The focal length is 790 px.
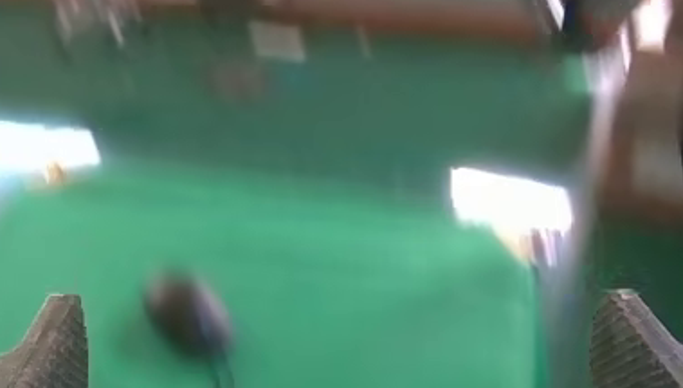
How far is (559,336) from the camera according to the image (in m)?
1.770

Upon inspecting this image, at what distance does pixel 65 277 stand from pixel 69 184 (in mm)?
168

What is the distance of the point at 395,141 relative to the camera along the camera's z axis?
8.266 feet

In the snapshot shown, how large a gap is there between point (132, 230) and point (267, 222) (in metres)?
0.144

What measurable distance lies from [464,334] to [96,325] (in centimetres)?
33.7

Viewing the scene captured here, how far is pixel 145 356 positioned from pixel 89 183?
0.981ft

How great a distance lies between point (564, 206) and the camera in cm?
221.3

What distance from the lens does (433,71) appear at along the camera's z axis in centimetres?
294.8

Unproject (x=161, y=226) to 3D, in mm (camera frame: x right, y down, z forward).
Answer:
(-194, 35, 832)

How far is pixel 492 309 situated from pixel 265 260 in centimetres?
22.9

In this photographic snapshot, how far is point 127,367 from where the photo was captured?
0.660 metres

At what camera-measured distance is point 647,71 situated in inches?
75.04

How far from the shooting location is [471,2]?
3292 millimetres

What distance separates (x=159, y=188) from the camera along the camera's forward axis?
89.4 centimetres

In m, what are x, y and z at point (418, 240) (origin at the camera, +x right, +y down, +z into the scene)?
(0.080, 0.051, 0.830)

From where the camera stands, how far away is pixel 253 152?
2455mm

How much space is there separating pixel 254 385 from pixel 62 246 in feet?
0.931

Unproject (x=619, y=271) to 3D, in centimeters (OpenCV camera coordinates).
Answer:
(68.3, 19.6, 197.6)
